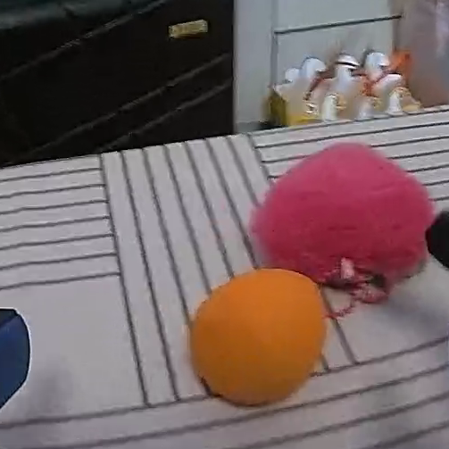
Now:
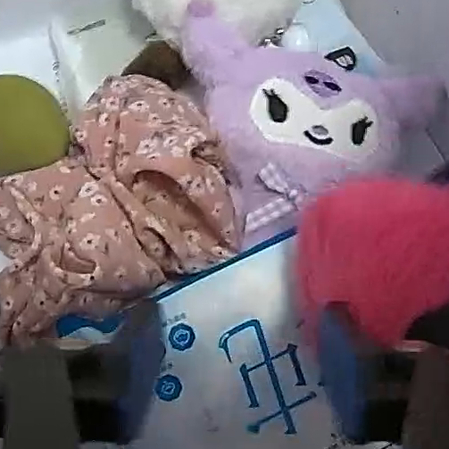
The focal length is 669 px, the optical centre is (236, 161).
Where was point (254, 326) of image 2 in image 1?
out of view
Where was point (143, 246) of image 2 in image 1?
out of view
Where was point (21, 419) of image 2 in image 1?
on the gripper
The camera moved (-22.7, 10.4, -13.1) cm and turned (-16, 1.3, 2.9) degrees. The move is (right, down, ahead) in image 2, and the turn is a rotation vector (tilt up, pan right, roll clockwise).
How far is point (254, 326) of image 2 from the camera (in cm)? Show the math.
Match in image 1: out of view, so can't triangulate
Depth ≈ 20.1 cm
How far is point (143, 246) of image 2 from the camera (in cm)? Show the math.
Match in image 1: out of view, so can't triangulate
Depth ≈ 20.3 cm
